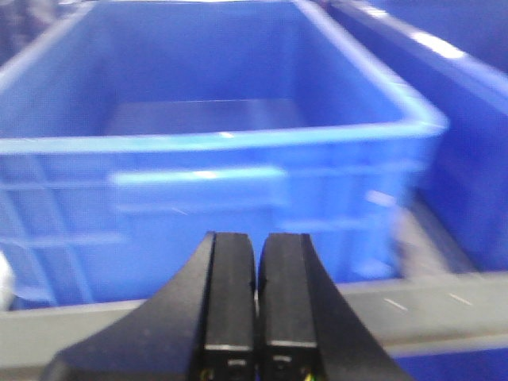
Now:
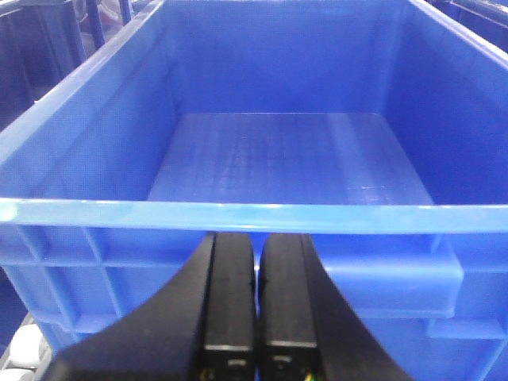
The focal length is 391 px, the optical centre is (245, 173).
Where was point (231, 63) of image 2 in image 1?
[157, 57]
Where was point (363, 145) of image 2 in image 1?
[272, 124]
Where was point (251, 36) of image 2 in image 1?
[173, 34]
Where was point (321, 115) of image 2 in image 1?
[239, 102]
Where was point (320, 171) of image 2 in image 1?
hidden
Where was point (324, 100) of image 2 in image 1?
[241, 88]
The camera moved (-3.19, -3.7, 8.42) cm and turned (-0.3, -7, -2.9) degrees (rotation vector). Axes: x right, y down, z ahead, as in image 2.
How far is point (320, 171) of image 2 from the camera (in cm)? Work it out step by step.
Match in image 1: hidden, so can't triangulate
Depth by eye: about 45.4 cm
